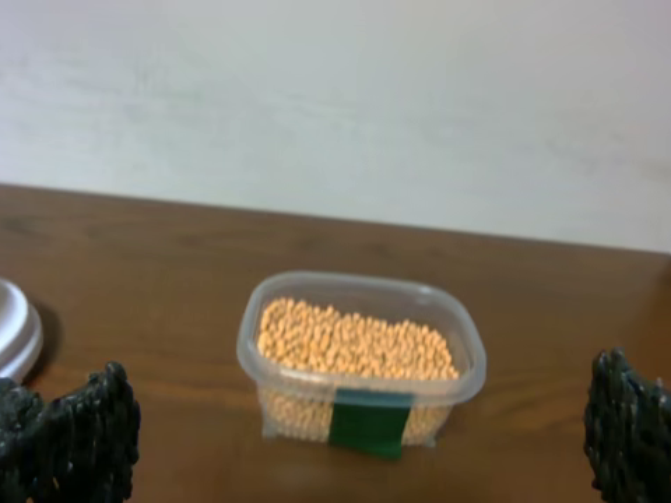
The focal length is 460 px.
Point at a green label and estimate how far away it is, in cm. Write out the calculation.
Position in the image: (366, 426)
Opposite edges: (333, 413), (403, 427)
Size in the image = √((403 − 333)² + (427 − 413)²) = 71 px
Real size ≈ 4.5 cm
Distance = focal length × real size ÷ size in the image = 460 × 4.5 ÷ 71 = 29.2 cm
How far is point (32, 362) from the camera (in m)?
0.32
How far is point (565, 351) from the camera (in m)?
0.43
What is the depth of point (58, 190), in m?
0.60
